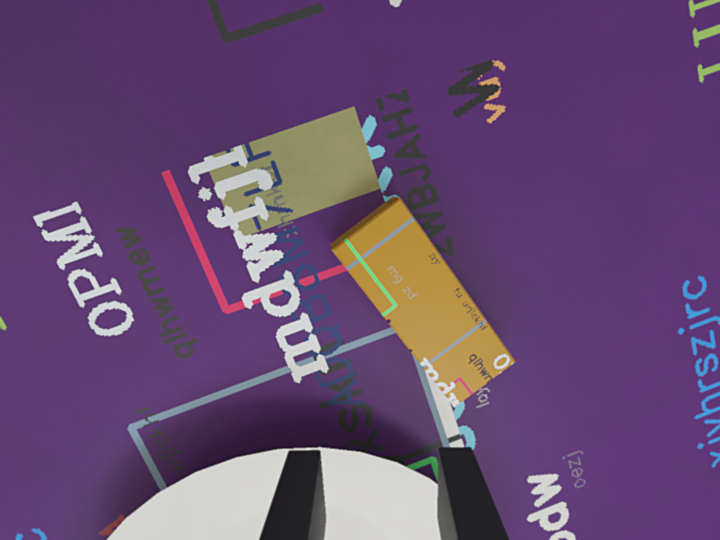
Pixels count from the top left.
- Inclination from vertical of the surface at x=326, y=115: 90°
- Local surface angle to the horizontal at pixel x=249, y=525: 0°
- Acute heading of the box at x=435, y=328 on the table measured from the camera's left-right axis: 53°
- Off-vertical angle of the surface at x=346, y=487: 64°
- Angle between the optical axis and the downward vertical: 14°
